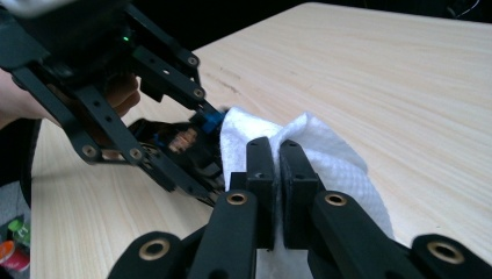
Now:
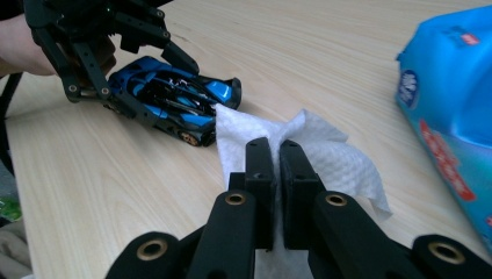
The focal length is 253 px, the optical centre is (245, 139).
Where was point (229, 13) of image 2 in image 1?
[282, 59]
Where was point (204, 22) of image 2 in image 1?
[255, 69]
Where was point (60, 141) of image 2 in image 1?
[89, 222]
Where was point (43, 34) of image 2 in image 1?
moved
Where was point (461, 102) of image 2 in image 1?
out of view
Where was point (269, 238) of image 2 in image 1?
on the gripper
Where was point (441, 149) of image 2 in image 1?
out of view
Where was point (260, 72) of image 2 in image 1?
hidden
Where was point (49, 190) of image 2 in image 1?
out of view
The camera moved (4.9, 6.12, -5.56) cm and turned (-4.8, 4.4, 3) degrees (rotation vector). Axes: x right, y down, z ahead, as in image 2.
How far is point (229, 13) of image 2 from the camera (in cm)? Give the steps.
Match in image 1: (282, 59)
Lens distortion: small
Without the rotation = (282, 59) rotated by (4.8, -4.4, -3) degrees = (258, 34)
Parallax in x = 258 - 229 = 29 px
Pixels from centre = 258 - 245 = 13 px
Depth = (focal length * move right - pixels from centre * move ahead) / parallax = (253 * 4.9 - 13 * (-5.56)) / 29 = (1239.7 - (-72.28)) / 29 = 1311.98 / 29 = 45.2 cm
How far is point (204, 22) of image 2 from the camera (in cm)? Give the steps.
Match in image 1: (255, 69)
Lens distortion: small
Without the rotation = (255, 69) rotated by (4.8, -4.4, -3) degrees = (231, 46)
Parallax in x = 231 - 204 = 27 px
Pixels from centre = 231 - 245 = -14 px
Depth = (focal length * move right - pixels from centre * move ahead) / parallax = (253 * 4.9 - (-14) * (-5.56)) / 27 = (1239.7 - 77.84) / 27 = 1161.86 / 27 = 43.0 cm
